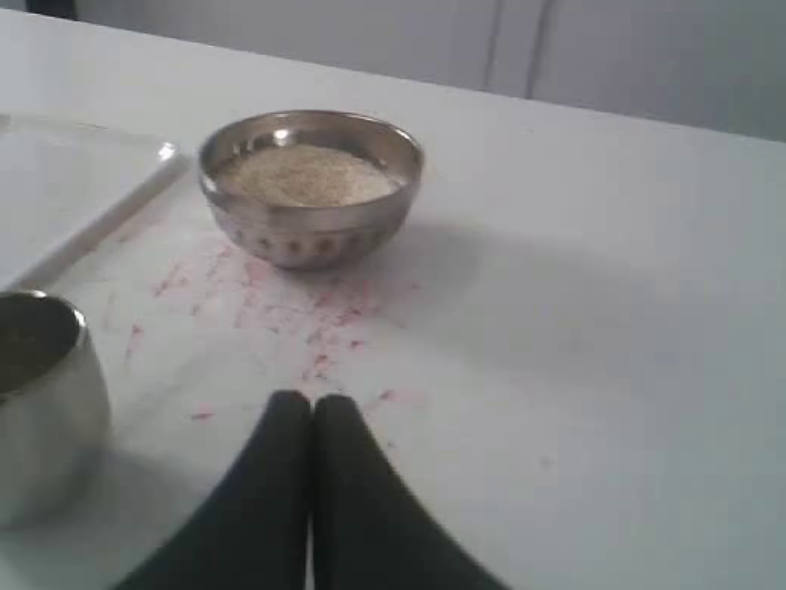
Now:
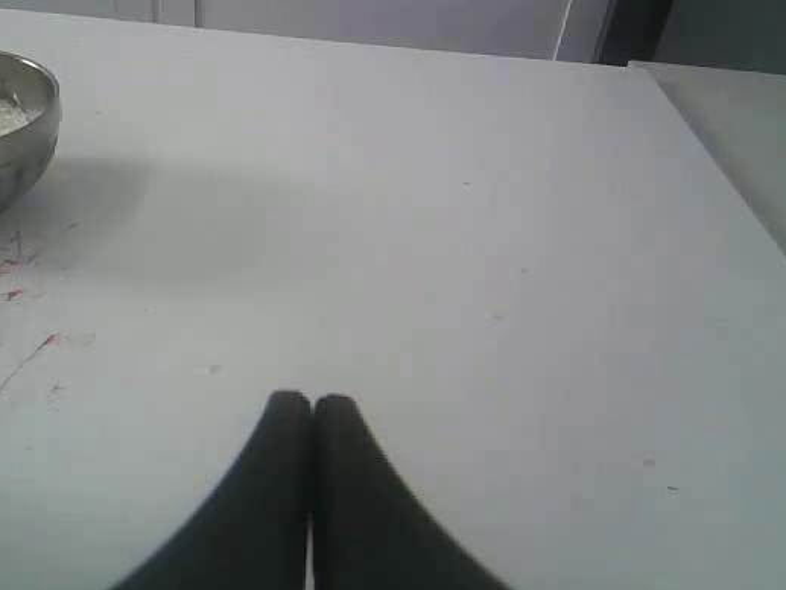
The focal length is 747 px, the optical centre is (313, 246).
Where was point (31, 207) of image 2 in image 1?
[376, 262]
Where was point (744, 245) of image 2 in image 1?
out of view
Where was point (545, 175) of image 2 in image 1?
out of view
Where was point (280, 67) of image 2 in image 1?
[633, 149]
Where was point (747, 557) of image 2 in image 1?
out of view
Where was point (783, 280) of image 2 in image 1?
out of view
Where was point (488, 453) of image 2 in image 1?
out of view
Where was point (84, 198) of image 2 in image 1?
[424, 261]
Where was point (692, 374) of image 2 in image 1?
out of view
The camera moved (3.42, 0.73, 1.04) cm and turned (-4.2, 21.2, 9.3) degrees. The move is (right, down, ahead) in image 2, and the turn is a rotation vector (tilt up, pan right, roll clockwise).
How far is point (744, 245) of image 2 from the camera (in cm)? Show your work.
In image 1: out of view, so can't triangulate
Depth ≈ 46.3 cm
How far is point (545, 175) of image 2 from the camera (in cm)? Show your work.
In image 1: out of view, so can't triangulate
Depth ≈ 53.3 cm
